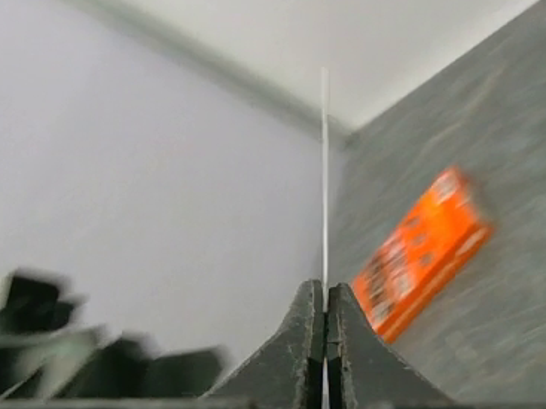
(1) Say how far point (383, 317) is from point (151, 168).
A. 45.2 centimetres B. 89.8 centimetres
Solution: A
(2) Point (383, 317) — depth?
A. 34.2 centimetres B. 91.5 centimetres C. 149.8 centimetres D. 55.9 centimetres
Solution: D
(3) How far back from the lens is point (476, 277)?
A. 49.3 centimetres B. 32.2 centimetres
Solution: A
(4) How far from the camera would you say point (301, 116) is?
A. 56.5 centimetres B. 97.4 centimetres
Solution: B
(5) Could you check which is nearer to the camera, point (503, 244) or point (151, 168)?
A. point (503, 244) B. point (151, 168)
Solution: A
